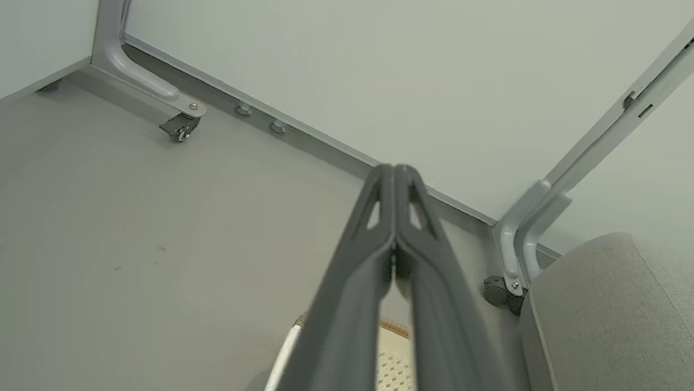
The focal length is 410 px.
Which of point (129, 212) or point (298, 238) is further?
point (298, 238)

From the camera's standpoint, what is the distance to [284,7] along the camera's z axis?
0.743 m

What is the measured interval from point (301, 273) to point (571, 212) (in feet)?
2.168

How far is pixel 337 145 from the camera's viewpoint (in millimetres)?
913

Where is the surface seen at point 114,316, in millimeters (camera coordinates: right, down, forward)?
(-292, 152, 547)

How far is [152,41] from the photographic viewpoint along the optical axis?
32.30 inches

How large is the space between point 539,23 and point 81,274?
828 millimetres

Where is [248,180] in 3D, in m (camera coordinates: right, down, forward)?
(-0.190, -0.031, 0.811)

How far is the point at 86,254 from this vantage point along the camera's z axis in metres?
0.581

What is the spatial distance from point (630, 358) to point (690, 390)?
7.8cm

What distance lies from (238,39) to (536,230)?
797mm

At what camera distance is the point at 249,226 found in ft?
2.424

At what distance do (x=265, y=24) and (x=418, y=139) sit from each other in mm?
391

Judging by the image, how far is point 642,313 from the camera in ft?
1.821

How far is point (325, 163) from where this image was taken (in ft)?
3.149

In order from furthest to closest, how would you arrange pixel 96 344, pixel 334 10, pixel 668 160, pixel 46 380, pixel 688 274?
pixel 668 160 → pixel 334 10 → pixel 688 274 → pixel 96 344 → pixel 46 380

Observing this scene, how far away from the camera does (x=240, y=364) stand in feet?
1.889

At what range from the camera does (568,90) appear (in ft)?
2.511

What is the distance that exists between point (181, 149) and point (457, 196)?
1.991ft

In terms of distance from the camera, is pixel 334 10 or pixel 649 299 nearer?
pixel 649 299

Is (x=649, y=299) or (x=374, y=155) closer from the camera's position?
(x=649, y=299)

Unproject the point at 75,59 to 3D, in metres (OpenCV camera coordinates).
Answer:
(-0.449, -0.225, 0.678)

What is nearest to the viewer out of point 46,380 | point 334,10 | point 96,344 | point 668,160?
point 46,380
